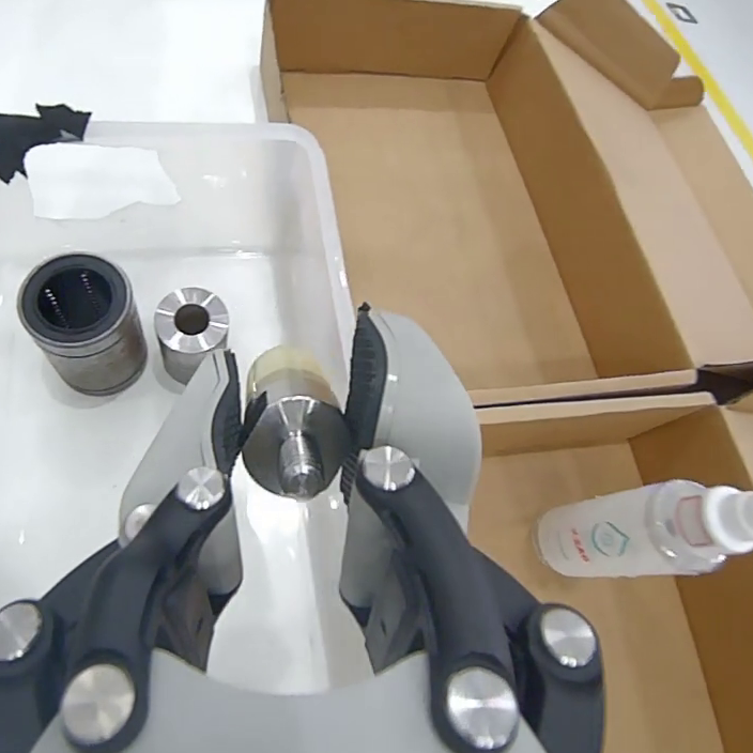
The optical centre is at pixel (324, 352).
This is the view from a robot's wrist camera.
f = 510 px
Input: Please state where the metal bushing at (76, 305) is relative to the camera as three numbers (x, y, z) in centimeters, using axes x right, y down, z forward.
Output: (-12.8, -2.6, 27.5)
